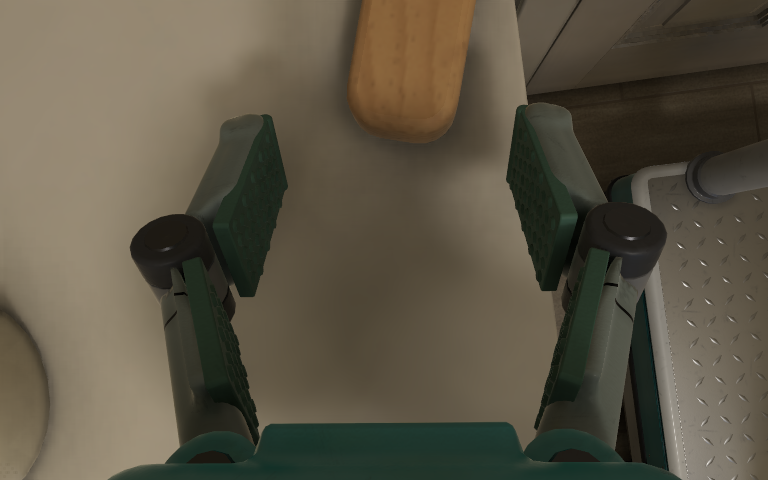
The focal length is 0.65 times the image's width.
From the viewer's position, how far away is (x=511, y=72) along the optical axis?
18.9 cm

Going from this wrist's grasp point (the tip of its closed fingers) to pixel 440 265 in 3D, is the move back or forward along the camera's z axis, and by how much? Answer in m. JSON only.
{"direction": "forward", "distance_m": 0.054}

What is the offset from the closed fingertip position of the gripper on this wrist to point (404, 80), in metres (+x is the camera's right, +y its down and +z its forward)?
(0.004, -0.031, 0.023)

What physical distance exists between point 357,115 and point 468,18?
1.80 inches

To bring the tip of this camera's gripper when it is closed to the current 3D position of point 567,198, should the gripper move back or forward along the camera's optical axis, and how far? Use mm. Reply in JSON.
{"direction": "back", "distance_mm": 30}

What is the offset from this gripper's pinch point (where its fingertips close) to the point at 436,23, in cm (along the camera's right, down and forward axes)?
(1.4, -4.8, 2.2)

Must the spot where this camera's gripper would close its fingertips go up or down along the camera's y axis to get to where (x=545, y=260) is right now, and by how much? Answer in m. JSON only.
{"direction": "down", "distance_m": 0.023}

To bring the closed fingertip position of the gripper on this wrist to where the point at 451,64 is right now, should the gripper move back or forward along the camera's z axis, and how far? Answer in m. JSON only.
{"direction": "forward", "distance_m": 0.022}

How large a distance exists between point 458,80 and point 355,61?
33 millimetres

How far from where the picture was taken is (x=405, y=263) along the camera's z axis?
0.624ft

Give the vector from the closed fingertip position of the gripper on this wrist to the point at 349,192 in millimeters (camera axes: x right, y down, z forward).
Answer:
(-16, 1, 57)

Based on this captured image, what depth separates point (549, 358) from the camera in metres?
0.186

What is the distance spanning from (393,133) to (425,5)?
0.132 ft

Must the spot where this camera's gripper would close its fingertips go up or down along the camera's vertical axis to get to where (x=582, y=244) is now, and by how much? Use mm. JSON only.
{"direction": "down", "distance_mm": 20}

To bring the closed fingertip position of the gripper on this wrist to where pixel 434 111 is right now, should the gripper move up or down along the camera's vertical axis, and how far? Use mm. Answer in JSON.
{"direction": "up", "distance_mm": 21}

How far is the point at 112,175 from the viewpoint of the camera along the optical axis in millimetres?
200

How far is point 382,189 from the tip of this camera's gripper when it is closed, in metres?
0.057

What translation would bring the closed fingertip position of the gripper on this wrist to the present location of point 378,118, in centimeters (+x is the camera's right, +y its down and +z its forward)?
(-0.4, -1.9, 2.3)

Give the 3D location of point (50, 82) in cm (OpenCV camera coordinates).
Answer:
(-13.3, -6.3, 20.2)

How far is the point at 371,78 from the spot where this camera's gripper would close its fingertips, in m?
0.040
